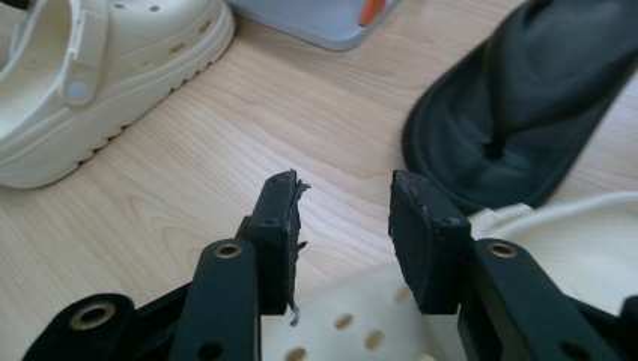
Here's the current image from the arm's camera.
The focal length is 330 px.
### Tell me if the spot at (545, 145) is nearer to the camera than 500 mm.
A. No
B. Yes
B.

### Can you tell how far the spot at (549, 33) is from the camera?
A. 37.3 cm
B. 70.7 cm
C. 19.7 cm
C.

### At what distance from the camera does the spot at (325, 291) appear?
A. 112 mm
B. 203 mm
B.

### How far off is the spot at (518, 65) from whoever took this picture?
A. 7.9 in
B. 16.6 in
A.

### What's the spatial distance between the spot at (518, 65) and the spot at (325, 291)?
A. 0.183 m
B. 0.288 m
A.

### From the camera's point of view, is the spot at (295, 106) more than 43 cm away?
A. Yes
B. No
B.

